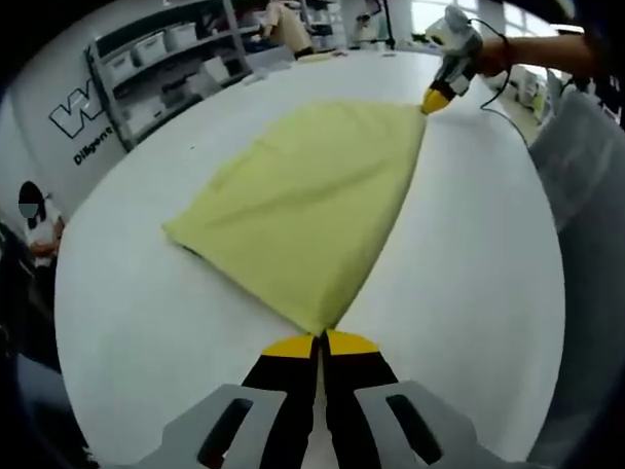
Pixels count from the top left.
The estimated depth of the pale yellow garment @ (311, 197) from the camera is 18.8 centimetres.
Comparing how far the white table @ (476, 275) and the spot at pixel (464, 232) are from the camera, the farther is the spot at pixel (464, 232).
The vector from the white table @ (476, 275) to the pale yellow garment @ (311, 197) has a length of 14.8 centimetres.
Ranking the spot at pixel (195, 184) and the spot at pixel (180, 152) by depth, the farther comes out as the spot at pixel (180, 152).
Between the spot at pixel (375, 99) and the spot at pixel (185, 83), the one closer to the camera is the spot at pixel (375, 99).
